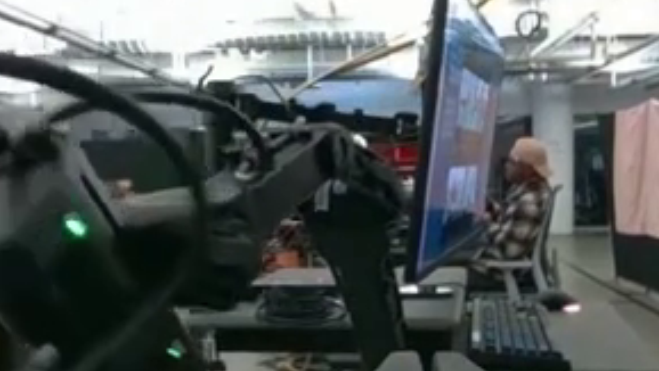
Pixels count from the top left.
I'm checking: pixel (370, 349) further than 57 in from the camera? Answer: Nope
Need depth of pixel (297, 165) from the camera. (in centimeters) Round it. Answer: 48
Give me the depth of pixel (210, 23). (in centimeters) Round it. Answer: 524
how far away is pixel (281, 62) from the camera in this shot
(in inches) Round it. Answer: 207
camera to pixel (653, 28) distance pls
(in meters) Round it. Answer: 5.10
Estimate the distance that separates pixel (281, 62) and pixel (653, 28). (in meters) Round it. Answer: 2.57
